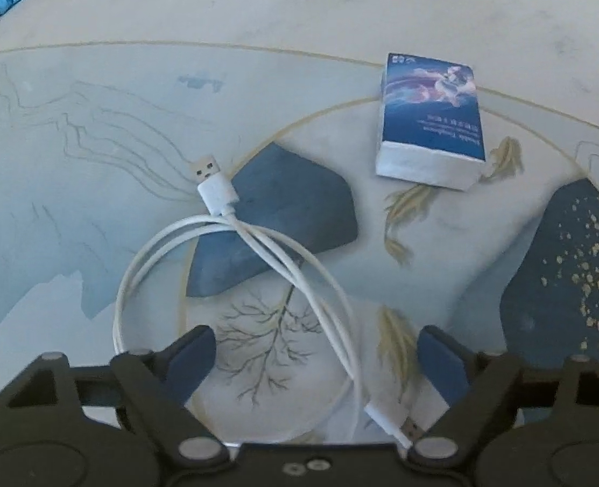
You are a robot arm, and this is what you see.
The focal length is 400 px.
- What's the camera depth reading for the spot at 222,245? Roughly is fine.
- 172mm
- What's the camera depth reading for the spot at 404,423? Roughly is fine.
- 133mm
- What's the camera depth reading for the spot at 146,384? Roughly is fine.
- 80mm
